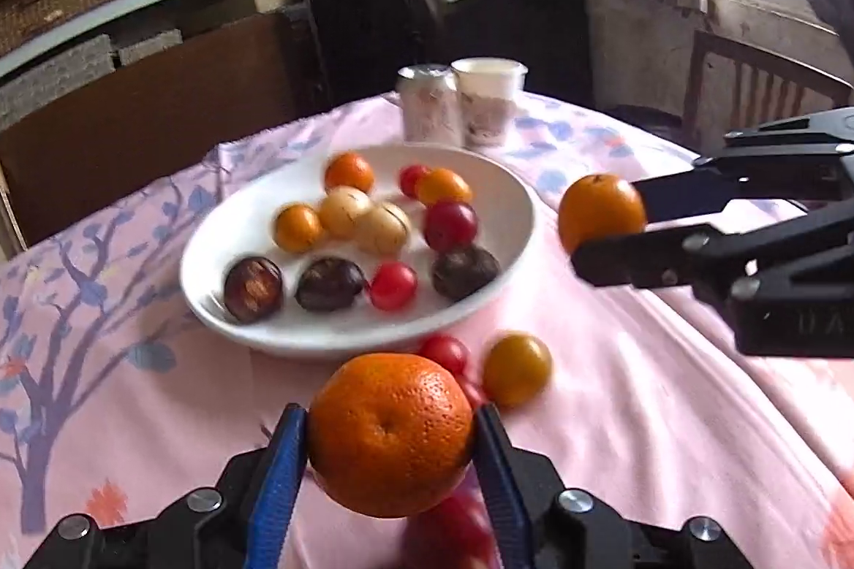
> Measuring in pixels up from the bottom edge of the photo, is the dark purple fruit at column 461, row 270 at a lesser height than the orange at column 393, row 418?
no
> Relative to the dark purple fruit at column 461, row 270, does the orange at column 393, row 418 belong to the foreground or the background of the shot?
the foreground
